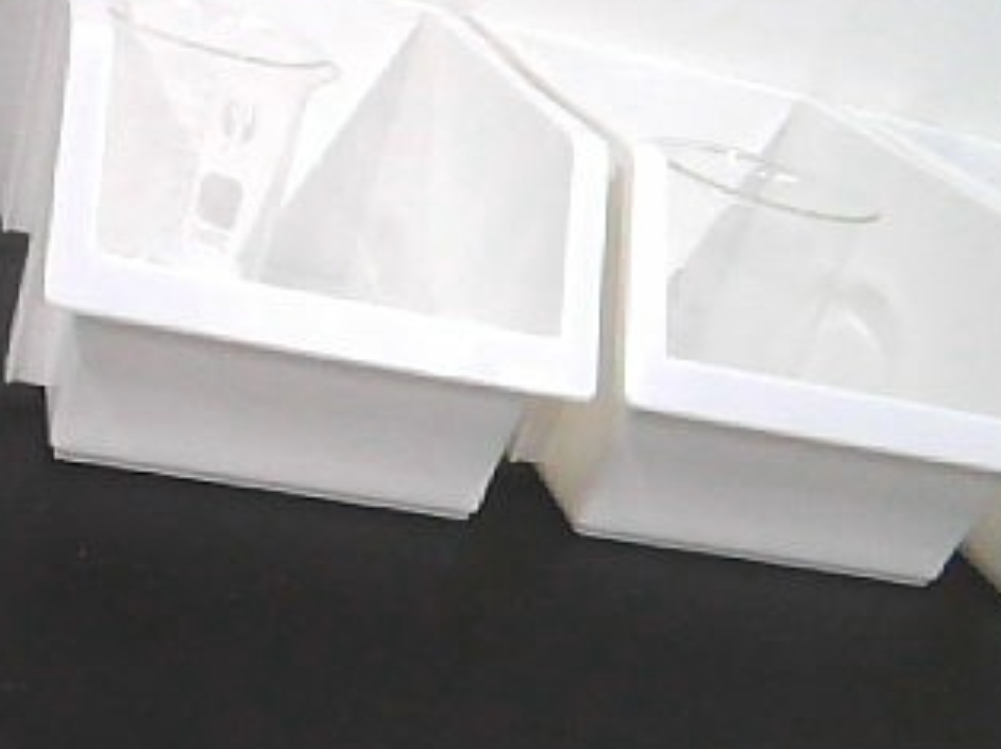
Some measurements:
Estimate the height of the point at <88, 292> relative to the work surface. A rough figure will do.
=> It's 60 mm up.
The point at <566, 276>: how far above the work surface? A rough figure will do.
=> It's 81 mm up.
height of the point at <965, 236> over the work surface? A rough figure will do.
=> It's 100 mm up.
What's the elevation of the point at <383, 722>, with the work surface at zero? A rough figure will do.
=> It's 0 mm up.
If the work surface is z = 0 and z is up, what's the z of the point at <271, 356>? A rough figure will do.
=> It's 48 mm up.
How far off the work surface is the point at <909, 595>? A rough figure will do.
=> Its height is 0 mm.
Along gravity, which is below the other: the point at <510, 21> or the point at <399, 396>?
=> The point at <399, 396> is lower.
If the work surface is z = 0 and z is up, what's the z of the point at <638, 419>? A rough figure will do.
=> Its height is 46 mm.
